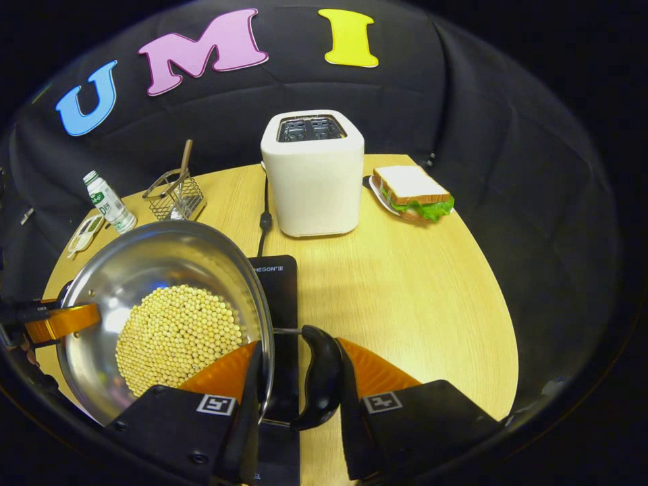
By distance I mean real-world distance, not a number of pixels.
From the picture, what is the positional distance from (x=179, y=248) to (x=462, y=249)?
0.393 meters

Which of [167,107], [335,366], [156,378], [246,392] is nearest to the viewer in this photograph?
[246,392]

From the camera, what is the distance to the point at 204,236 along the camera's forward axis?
6.85 inches

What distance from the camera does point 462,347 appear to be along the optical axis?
201 millimetres

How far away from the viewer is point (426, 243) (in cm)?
31.7

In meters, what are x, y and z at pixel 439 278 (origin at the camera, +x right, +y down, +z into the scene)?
(0.165, 0.055, 0.273)

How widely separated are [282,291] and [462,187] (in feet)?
2.656

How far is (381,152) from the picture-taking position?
720mm

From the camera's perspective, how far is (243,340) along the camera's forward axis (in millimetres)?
164

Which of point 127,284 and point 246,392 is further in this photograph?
point 127,284

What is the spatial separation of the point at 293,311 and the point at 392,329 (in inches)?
4.73

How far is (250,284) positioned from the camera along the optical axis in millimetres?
137

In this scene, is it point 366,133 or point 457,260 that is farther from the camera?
point 366,133

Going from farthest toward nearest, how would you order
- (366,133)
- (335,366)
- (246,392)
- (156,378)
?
(366,133) > (156,378) > (335,366) > (246,392)

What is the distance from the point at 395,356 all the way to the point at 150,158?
89.8 cm

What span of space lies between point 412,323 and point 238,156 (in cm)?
70.1

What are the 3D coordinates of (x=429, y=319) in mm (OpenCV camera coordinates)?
(135, 105, 234)

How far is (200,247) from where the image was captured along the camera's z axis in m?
0.183

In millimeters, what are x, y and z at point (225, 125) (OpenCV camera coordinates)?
(-285, -414, 524)

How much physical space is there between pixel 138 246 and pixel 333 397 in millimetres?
251

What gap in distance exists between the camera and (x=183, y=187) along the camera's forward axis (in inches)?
14.09

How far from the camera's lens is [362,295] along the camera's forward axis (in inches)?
10.38

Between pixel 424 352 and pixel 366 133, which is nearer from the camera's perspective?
pixel 424 352
